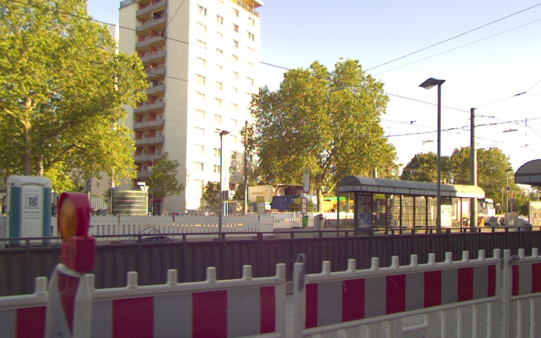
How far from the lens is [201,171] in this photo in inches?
2850

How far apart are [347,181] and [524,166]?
843 centimetres

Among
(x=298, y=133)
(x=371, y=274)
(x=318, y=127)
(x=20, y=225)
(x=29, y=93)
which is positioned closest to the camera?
(x=371, y=274)

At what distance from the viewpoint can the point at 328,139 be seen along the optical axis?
1879 inches

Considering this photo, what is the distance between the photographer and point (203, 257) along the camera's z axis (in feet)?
22.6

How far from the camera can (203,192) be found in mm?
66212

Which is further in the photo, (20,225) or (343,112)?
(343,112)

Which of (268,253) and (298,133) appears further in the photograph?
(298,133)

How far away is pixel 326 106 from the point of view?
46.0 meters

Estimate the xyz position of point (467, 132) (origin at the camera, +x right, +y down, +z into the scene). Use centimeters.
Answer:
(1365, -243, 3117)

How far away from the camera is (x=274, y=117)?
51086 mm

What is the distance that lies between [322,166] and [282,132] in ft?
22.6

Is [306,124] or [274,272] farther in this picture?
[306,124]

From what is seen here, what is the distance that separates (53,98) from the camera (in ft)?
115

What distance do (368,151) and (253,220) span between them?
29381mm

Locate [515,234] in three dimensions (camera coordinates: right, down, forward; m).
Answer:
(7.14, 1.85, 13.00)

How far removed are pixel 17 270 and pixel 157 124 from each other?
237 ft

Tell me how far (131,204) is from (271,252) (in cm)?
3150

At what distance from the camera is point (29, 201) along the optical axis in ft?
44.7

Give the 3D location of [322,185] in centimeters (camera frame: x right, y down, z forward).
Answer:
(681, 214, 5892)

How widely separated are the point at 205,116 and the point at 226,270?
68.3m

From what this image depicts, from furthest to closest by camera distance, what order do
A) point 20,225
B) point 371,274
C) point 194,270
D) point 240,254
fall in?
point 20,225 > point 371,274 > point 240,254 > point 194,270

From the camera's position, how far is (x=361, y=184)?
73.5ft
